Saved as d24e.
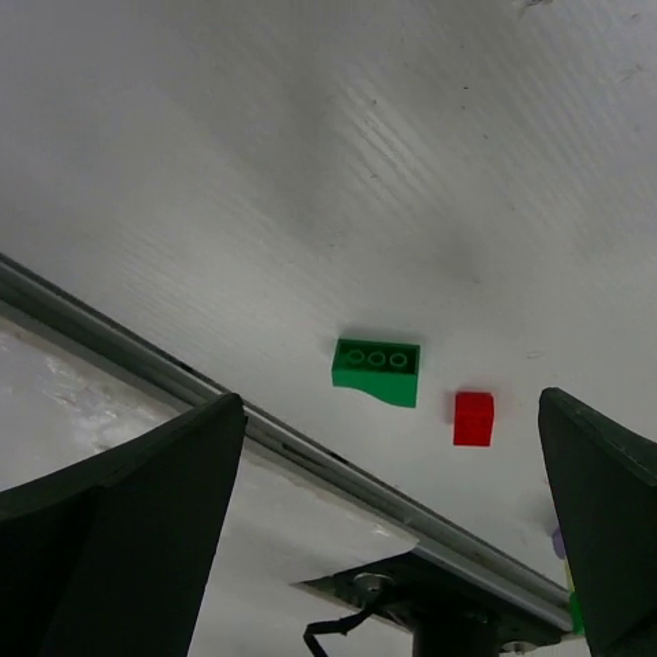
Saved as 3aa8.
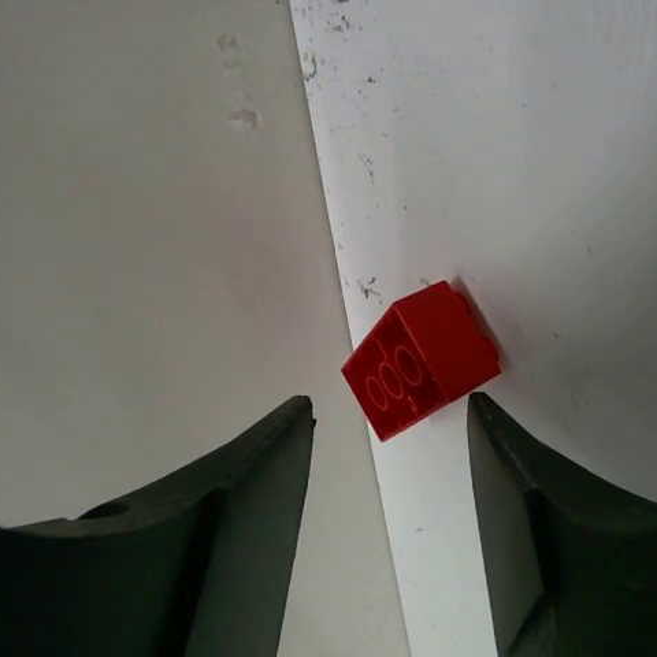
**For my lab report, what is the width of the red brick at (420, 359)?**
32mm

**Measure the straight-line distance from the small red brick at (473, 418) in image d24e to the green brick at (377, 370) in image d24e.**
Roughly 48mm.

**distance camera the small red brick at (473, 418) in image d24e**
About 220mm from the camera.

